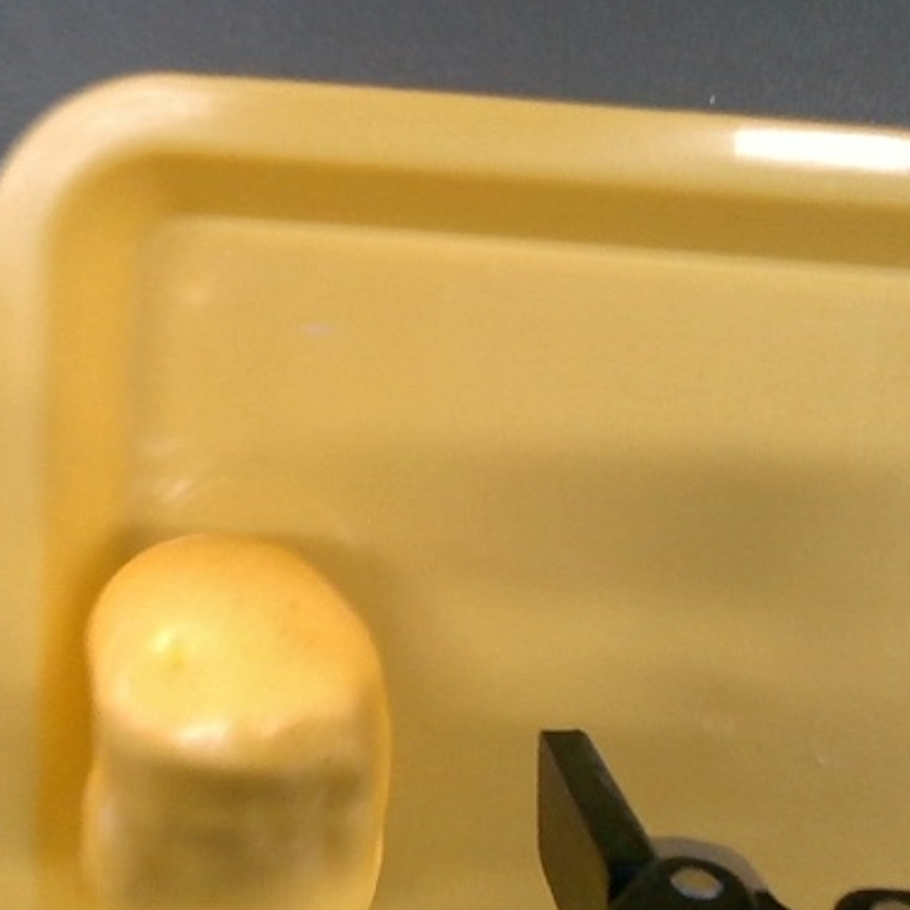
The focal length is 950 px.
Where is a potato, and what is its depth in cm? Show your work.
Location: (232, 757)
Opposite edges: (90, 766), (390, 774)
Span in pixels = √((390 − 90)² + (774 − 766)²) = 300 px
Actual span ≈ 5.8 cm
Distance from the camera = focal length × actual span ÷ span in pixels = 950 × 5.8 ÷ 300 = 18.4 cm
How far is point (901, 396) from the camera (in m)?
0.211
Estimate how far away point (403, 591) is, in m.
0.217
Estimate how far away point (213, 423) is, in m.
0.212
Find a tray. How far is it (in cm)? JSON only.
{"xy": [633, 528], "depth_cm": 21.5}
